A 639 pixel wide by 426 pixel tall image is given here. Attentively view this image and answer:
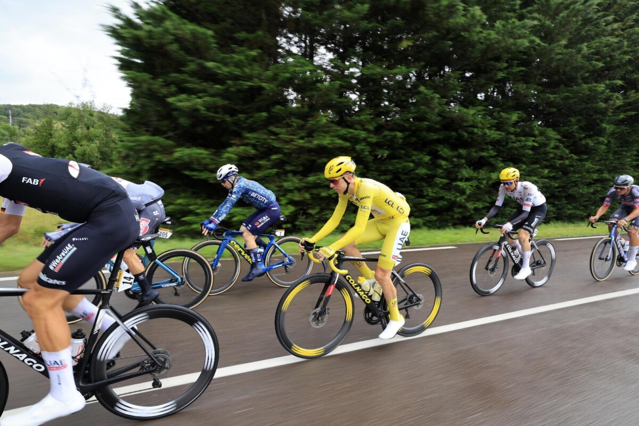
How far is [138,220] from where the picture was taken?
2.70m

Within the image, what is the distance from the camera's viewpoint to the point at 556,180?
16.9m

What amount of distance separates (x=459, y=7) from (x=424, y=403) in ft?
40.9

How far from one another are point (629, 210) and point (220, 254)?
310 inches

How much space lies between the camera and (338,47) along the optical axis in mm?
12453

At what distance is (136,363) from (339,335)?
1.93m

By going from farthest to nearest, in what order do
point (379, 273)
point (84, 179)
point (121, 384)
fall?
point (379, 273) > point (121, 384) > point (84, 179)

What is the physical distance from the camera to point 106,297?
2703mm

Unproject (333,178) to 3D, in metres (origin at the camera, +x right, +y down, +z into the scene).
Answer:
(0.13, -0.34, 3.88)

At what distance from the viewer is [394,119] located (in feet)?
42.4

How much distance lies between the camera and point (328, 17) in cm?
1148

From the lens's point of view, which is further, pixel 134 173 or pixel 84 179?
pixel 134 173

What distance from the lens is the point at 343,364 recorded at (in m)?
3.69

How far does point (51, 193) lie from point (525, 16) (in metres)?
17.7

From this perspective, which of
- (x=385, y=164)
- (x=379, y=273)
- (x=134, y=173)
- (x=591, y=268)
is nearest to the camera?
(x=379, y=273)

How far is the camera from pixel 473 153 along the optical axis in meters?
14.3

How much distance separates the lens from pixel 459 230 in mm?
13523

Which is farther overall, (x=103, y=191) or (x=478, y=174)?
(x=478, y=174)

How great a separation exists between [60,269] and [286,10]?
36.2ft

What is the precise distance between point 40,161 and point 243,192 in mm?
3837

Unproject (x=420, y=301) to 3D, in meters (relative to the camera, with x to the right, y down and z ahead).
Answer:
(1.13, 0.99, 4.45)

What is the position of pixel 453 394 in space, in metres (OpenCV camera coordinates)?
(1.09, 1.48, 3.22)

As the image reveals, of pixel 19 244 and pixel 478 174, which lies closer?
pixel 19 244
